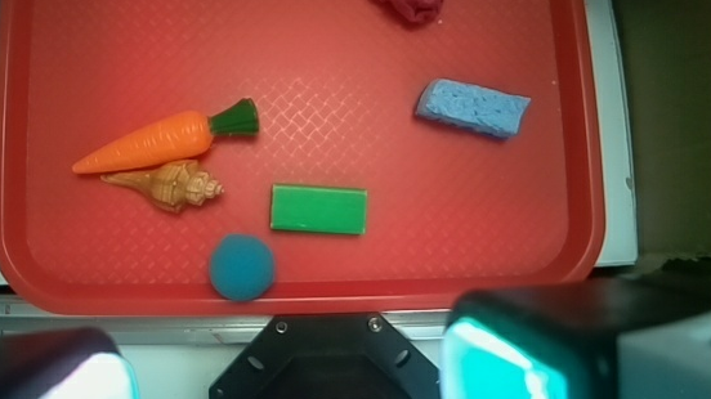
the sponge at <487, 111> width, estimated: 0.028 meters.
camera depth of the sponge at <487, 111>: 0.274 meters.
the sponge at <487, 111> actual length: 0.069 meters.
